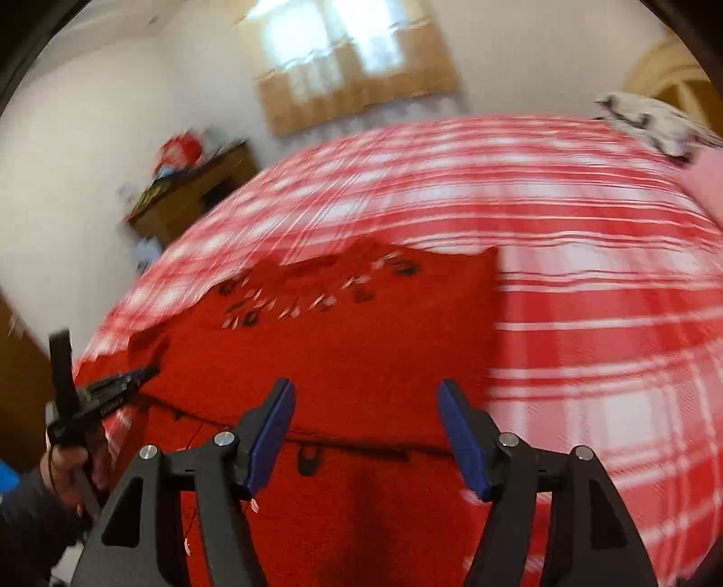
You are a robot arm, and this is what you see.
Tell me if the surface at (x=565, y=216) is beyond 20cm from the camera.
yes
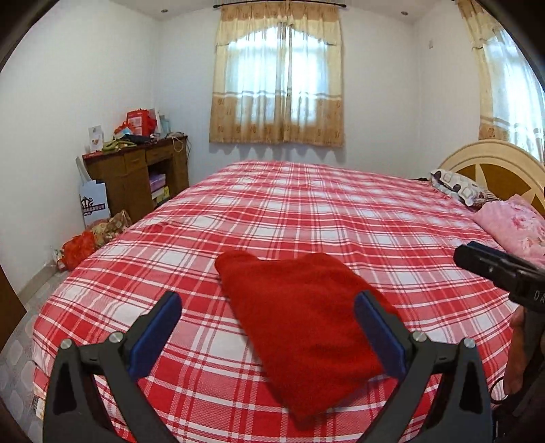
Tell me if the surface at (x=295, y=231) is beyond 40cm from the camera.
yes
